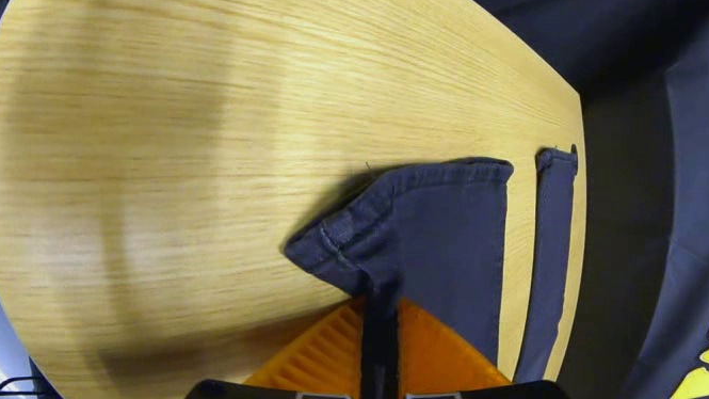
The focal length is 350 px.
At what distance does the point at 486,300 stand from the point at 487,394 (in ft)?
0.561

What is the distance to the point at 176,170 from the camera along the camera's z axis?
96 mm

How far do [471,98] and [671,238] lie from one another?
0.537 meters

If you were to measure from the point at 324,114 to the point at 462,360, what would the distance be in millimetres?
114

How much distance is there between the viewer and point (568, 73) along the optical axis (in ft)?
1.791

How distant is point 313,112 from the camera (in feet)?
0.430

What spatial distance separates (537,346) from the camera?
36.8cm

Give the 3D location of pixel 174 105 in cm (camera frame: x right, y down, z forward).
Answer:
(-5.8, -3.2, 9.4)

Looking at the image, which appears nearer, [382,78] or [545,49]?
[382,78]

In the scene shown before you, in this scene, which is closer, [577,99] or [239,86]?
[239,86]

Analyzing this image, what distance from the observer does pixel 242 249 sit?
112 millimetres

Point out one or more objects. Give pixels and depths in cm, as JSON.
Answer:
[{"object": "wooden table", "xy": [155, 96], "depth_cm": 8.9}]

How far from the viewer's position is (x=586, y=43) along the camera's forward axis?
1.605 ft

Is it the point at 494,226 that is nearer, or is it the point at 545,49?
the point at 494,226

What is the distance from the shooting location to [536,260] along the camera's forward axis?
13.06 inches

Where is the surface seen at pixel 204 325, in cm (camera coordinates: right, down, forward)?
(-5.1, 4.9, 10.0)

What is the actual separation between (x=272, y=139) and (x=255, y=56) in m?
0.036

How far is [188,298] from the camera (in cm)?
9.7
